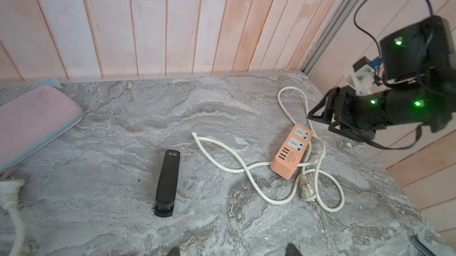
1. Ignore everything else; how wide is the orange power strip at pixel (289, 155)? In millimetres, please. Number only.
48
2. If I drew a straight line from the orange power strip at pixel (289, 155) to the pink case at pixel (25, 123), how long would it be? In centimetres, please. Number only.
44.3
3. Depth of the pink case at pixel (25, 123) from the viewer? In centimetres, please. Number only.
27.4
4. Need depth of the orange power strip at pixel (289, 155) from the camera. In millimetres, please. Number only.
401
